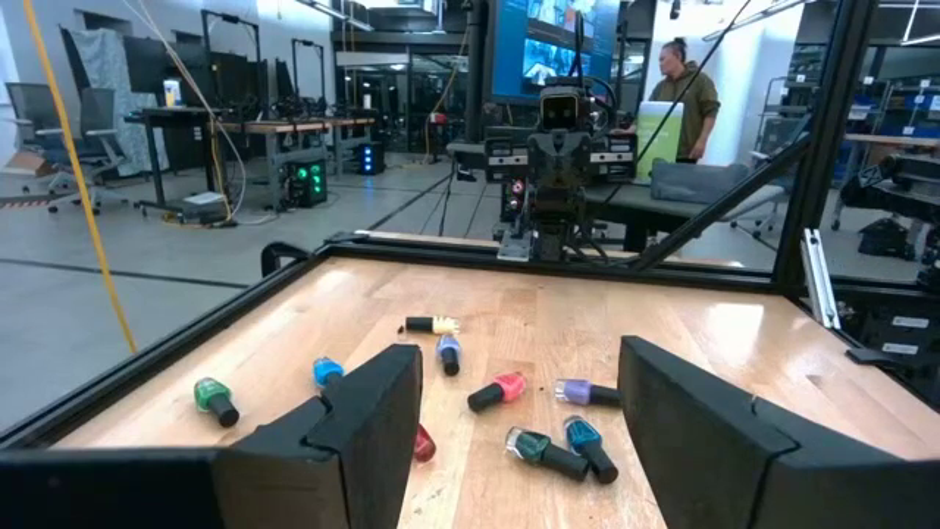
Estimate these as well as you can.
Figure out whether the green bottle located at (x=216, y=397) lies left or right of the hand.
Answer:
Left
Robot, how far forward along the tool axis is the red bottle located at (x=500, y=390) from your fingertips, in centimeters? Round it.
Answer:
26 centimeters
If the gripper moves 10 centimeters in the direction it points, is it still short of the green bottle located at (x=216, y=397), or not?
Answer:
Yes
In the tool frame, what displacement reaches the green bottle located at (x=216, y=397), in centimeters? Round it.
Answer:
Left by 22 centimeters / down by 17 centimeters / forward by 23 centimeters
